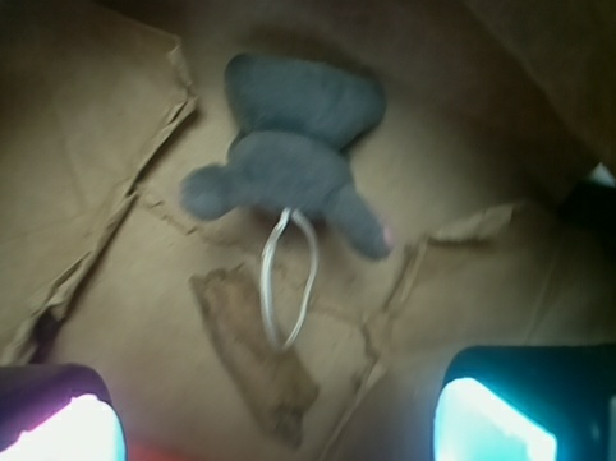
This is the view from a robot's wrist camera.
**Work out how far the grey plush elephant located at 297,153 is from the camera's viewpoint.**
About 12.2 cm.

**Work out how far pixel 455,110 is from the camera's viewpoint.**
About 16.2 cm.

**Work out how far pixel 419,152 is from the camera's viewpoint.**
About 16.4 cm.

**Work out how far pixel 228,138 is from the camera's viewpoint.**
About 15.8 cm.

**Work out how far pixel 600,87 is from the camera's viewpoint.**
About 10.1 cm.

